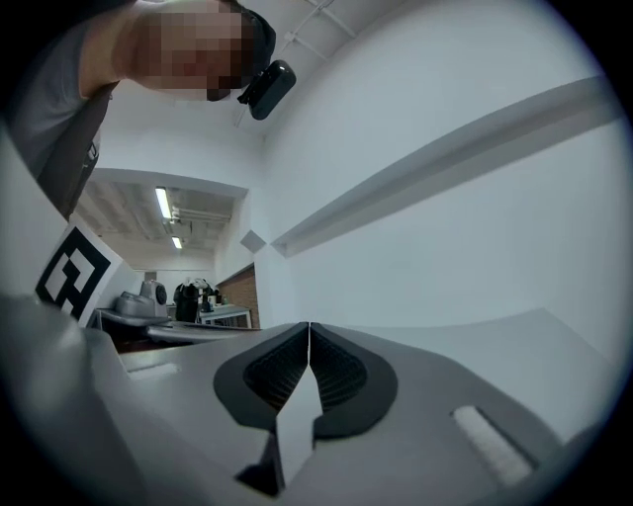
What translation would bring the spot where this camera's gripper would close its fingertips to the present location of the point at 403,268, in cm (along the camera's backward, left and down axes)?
(-54.1, -43.2, 4.0)

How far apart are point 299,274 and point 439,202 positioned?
3.615 feet

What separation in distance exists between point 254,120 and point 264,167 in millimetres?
714

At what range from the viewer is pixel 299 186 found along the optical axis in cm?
105.7

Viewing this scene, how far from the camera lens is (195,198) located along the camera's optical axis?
2.834 metres

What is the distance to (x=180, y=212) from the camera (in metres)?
2.514

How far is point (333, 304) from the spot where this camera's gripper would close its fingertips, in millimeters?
935

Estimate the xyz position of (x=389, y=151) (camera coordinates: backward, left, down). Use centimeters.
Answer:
(-54.5, -33.0, -42.9)

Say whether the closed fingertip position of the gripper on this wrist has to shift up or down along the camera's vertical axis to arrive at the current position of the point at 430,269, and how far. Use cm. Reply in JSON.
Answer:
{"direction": "down", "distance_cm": 3.6}

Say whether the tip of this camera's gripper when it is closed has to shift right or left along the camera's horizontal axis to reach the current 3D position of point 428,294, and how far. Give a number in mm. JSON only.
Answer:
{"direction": "right", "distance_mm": 513}

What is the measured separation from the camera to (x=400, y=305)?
2.114 ft

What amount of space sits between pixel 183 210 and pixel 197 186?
2000mm

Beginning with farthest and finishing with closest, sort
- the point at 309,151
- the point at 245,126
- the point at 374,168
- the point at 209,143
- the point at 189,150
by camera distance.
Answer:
the point at 245,126 → the point at 209,143 → the point at 189,150 → the point at 309,151 → the point at 374,168

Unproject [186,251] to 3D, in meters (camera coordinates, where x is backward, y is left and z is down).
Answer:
(-4.963, 5.193, 0.104)

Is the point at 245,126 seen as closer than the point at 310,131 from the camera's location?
No

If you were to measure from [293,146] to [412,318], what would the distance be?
152.1cm

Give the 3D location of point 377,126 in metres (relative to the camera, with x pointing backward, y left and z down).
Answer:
(-0.579, -0.312, -0.610)

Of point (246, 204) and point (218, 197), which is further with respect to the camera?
point (218, 197)

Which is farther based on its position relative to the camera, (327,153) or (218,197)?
(218,197)

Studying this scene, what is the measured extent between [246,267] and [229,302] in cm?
224.2

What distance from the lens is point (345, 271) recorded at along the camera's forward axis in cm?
91.1

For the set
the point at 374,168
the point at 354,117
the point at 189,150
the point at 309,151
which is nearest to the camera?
the point at 374,168

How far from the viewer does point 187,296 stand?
4.338 feet

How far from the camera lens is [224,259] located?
3.730 metres

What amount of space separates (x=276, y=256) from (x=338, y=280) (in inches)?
27.21

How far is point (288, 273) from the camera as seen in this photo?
140.6 cm

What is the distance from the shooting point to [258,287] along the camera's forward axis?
149.6cm
